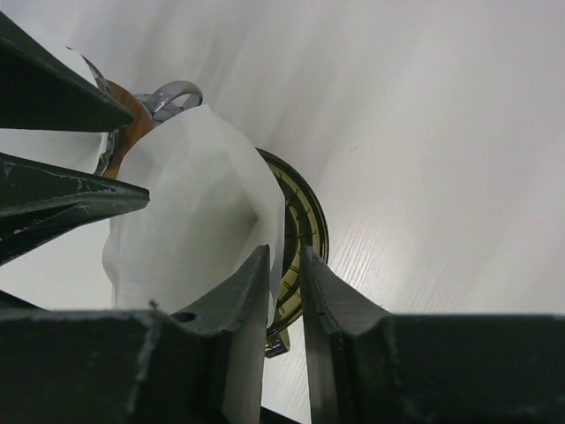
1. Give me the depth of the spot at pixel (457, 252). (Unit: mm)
384 mm
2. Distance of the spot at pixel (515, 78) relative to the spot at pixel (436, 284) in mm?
243 mm
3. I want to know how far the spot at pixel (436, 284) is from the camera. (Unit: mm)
387 mm
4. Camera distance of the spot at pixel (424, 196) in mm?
382 mm
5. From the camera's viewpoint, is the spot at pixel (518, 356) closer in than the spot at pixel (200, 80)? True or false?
True
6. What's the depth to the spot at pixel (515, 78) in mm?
373 mm
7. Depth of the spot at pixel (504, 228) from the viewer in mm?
381 mm
